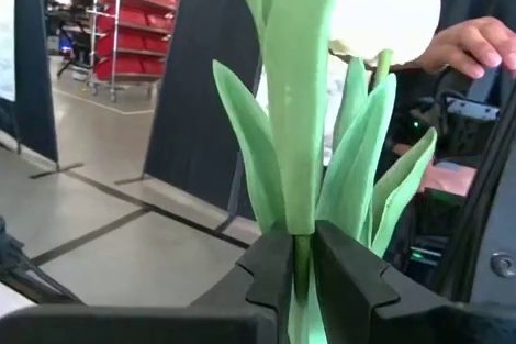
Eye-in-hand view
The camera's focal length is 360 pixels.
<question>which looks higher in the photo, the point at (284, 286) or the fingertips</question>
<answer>the fingertips</answer>
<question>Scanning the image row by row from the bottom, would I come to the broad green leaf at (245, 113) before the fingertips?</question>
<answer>no</answer>
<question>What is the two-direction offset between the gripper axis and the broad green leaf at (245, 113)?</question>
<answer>left: 0.019 m / up: 0.036 m</answer>
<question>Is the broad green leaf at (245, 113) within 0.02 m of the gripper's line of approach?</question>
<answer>no</answer>
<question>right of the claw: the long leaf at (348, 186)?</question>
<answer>yes</answer>
